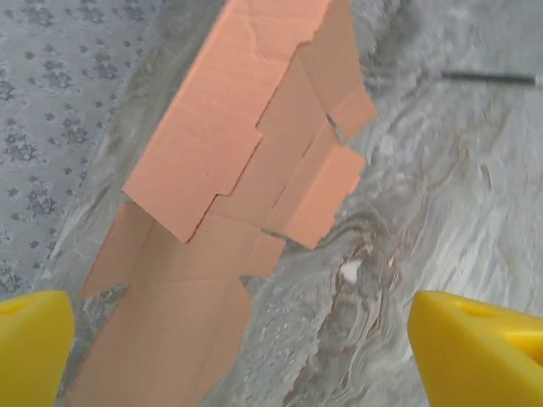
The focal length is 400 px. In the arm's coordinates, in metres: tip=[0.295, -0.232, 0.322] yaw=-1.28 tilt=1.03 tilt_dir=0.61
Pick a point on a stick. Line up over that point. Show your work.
Stick: pixel (497, 77)
Spot straight below the gripper: (407, 363)
Gap right in the image ≈ 0.131 m
Gap up in the image ≈ 0.247 m
Image right, in the arm's axes = (cos(yaw), sin(yaw)) = (cos(-1.28), sin(-1.28)) = (0.287, -0.958)
Image up, in the arm's axes = (-sin(yaw), cos(yaw)) = (0.958, 0.287)
Move = gap right × image right + gap up × image up = 0.131 × (0.287, -0.958) + 0.247 × (0.958, 0.287) = (0.274, -0.055) m
New position = tip + move = (0.295, -0.232) + (0.274, -0.055) = (0.569, -0.287) m
Distance to move = √(0.274² + (-0.055)²) = 0.279 m
Lined up to begin with (within 0.02 m)? 0.279 ≥ 0.02, so no
